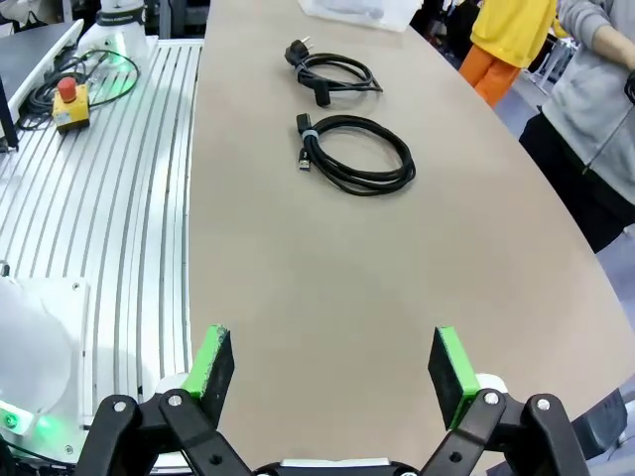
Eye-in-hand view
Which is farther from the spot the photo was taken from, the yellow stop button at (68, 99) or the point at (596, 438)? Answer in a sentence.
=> Between the yellow stop button at (68, 99) and the point at (596, 438), the greater distance from the camera belongs to the point at (596, 438).
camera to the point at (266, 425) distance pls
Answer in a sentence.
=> The estimated depth of the point at (266, 425) from the camera is 24.5 centimeters.
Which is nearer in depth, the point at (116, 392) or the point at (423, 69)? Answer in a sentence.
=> Of the point at (116, 392) and the point at (423, 69), the one in front from the camera's view is the point at (116, 392).
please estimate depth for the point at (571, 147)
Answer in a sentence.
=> Seen from the camera, the point at (571, 147) lies at a depth of 64.4 centimeters.
